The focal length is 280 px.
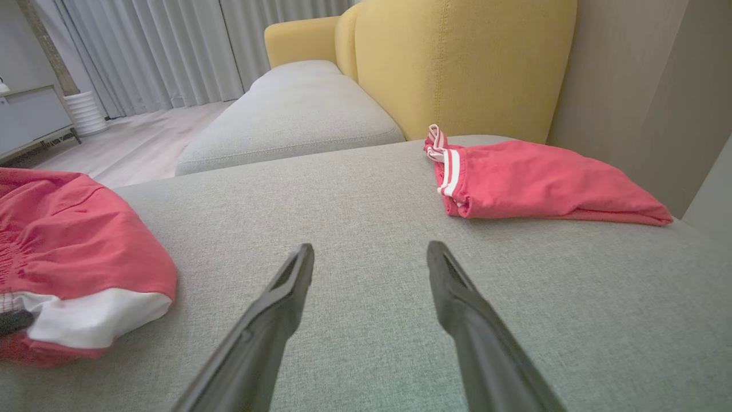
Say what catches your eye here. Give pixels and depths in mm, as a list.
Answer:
- yellow backrest (458, 63): 542 mm
- garment (74, 245): 182 mm

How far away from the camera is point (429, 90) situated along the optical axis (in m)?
0.592

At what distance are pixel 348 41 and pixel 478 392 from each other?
1860mm

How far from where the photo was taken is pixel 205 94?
340.3 cm

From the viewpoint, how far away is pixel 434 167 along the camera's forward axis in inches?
14.01

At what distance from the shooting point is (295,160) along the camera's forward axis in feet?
1.438

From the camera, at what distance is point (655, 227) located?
0.820ft

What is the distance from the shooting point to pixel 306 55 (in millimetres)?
2614

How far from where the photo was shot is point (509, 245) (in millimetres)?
236

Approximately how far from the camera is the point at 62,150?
2.316 m

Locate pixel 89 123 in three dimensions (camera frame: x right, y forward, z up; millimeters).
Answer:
(-2727, 2649, 1041)

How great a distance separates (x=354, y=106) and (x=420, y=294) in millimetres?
723

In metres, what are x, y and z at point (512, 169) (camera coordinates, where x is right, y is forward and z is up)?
(0.151, 0.288, 0.062)

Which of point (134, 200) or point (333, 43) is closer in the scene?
point (134, 200)

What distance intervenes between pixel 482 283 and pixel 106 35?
14.662 ft

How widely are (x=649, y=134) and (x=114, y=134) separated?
11.903 ft

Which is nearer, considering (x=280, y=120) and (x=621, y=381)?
(x=621, y=381)
